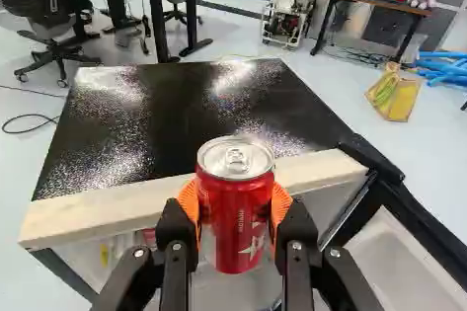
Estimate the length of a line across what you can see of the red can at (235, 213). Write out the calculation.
Actual size ~ 11.7 cm
Opposite edges: (235, 136), (235, 272)
Size in the image = 272 - 136 = 136 px
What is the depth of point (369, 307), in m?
0.096
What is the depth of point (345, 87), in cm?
229.0
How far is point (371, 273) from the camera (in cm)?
37.5
